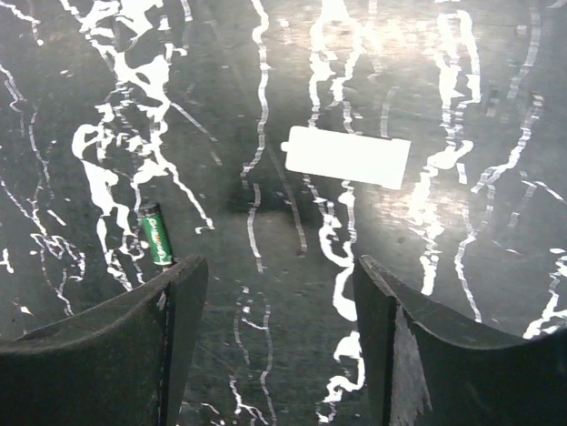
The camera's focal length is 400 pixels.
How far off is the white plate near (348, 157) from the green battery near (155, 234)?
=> 12.0 centimetres.
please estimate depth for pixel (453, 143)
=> 20.7 centimetres.
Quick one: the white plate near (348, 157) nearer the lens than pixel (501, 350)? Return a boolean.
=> False
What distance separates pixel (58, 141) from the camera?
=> 22.5 centimetres.
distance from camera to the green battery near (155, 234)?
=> 23.4 centimetres.
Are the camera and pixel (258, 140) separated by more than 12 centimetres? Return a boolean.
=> True
